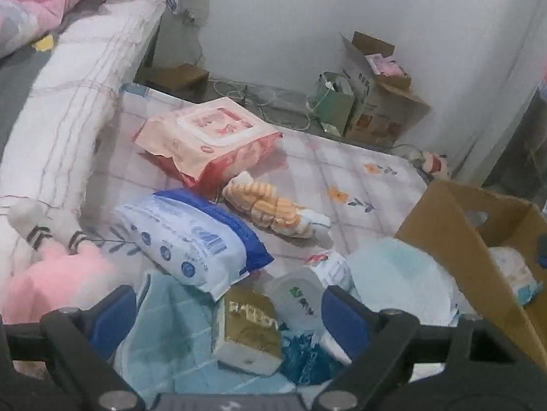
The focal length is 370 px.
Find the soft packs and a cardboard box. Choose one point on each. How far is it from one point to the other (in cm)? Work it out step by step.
Soft packs: at (193, 244), depth ≈ 30.4 cm
Cardboard box: at (470, 259), depth ≈ 33.6 cm
Gap across the image ≈ 29.0 cm
Depth gap = 33.6 - 30.4 = 3.2 cm
Total distance = √(gap across the image² + depth gap²) = √(29.0² + 3.2²) = 29.2 cm
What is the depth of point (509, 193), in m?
2.01
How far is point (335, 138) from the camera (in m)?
1.78
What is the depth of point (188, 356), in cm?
27.9
